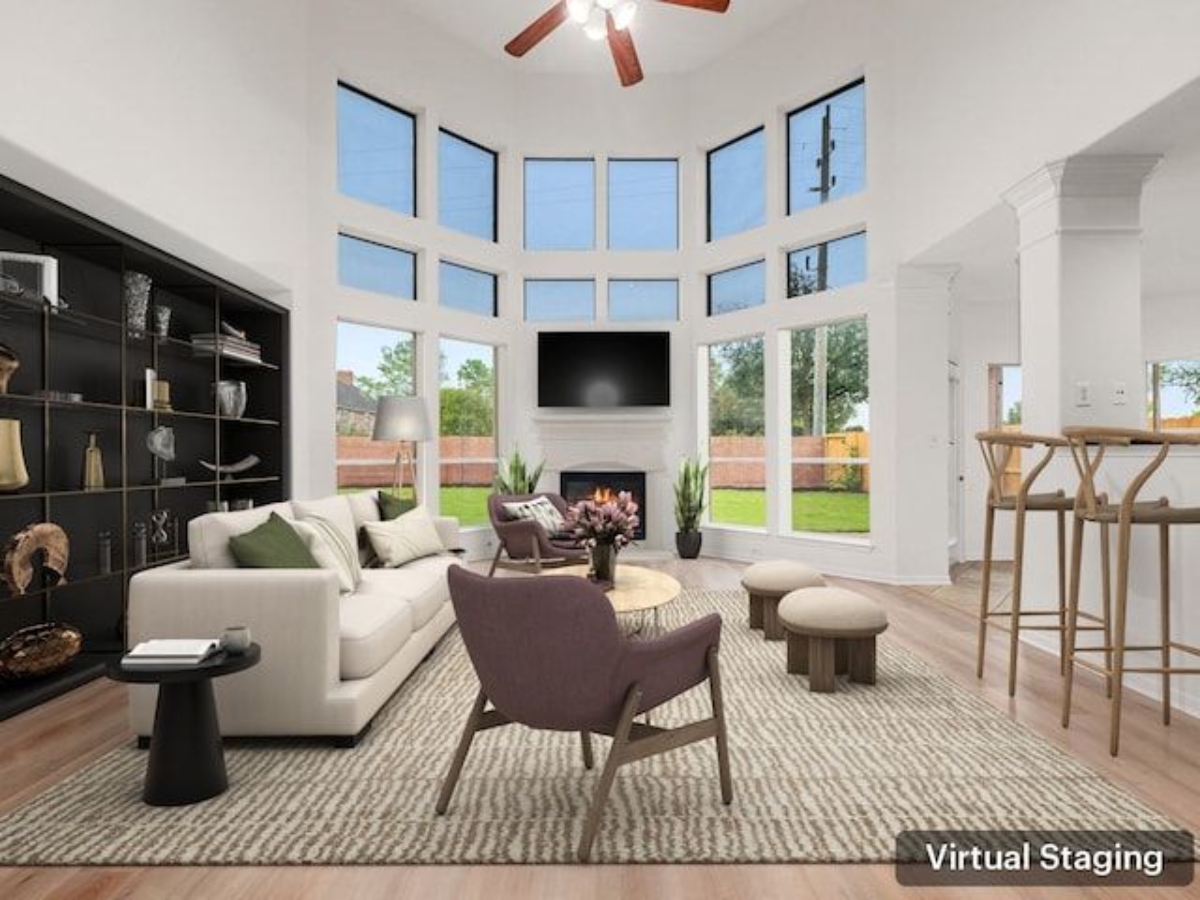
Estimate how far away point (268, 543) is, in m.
3.21
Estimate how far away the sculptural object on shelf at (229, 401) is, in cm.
537.5
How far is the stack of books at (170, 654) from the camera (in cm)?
245.3
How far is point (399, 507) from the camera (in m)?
5.23
